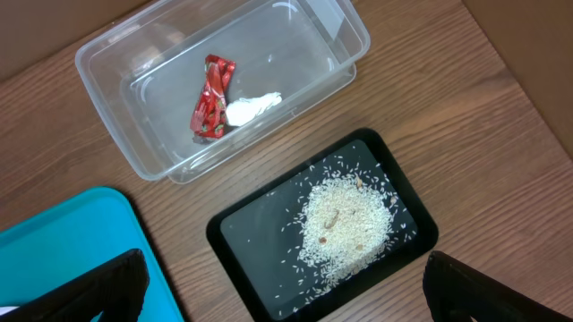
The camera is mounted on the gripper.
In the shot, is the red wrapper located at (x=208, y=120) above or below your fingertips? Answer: above
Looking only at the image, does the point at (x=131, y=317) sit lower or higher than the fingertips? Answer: lower
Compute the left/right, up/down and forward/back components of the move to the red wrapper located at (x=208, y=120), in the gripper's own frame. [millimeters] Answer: left by 106 mm / down by 45 mm / forward by 312 mm
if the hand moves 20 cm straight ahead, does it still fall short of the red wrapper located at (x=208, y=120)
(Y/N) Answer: Y
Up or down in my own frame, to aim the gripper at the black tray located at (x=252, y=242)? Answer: down
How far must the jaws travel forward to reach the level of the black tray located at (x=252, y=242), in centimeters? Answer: 26.1 cm
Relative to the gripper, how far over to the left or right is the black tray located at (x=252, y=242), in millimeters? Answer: left by 48 mm
